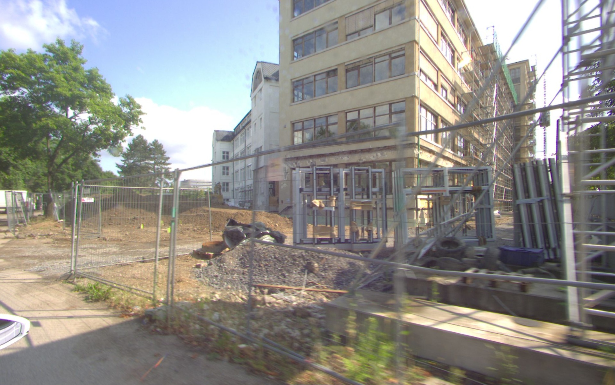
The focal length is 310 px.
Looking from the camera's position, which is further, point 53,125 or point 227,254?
point 53,125

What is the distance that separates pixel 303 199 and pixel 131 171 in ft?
263

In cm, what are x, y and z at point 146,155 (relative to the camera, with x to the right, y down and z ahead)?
(-3940, -999, 7671)

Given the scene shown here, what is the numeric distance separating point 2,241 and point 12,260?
5729 mm

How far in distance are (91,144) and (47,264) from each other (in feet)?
44.4

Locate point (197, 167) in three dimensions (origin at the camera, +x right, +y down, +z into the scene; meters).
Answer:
(-1.38, -0.37, 3.95)

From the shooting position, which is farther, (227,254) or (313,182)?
(313,182)

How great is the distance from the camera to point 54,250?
37.3 ft

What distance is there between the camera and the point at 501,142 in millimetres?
55114

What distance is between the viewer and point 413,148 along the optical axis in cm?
2280

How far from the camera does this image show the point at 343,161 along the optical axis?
84.7ft

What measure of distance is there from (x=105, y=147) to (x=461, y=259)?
2484 centimetres

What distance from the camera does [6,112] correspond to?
20.6 m

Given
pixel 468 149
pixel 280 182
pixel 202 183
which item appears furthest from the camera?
pixel 468 149

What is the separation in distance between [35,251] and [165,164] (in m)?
73.2

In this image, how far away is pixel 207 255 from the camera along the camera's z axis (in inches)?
347

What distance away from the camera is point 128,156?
7873cm

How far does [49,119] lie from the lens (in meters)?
19.4

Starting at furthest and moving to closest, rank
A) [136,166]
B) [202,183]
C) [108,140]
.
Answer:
[136,166]
[108,140]
[202,183]

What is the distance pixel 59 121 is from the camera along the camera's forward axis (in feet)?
62.7

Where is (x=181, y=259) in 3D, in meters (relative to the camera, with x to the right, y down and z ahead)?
(-3.46, 1.59, 8.61)

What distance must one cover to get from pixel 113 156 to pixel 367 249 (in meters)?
18.7

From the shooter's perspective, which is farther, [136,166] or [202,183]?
[136,166]
